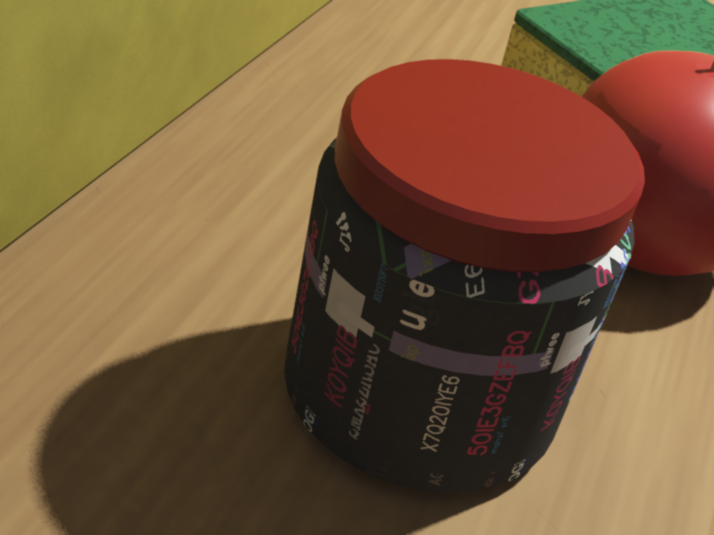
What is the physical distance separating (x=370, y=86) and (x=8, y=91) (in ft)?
0.368

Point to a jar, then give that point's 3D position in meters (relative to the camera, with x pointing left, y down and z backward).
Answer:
(457, 271), at (-0.023, 0.001, -0.246)

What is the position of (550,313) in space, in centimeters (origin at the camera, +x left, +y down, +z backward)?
(-4.6, 1.1, -25.2)

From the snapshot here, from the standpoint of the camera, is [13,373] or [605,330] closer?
[13,373]

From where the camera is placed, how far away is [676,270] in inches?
14.63

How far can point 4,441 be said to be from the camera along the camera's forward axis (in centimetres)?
28.6

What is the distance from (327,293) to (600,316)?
0.070 meters

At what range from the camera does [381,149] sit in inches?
9.88

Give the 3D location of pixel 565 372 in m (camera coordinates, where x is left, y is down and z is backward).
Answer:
(-0.054, 0.027, -0.275)

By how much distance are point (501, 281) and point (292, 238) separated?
141mm

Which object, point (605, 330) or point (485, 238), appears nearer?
point (485, 238)

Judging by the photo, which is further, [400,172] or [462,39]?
[462,39]

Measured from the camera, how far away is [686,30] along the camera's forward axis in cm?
48.3

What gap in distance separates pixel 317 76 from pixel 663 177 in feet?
0.585

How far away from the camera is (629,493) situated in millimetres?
308

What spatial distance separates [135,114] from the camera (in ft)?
1.270

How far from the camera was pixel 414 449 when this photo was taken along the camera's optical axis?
0.916 feet

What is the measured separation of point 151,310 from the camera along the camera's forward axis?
0.334 m
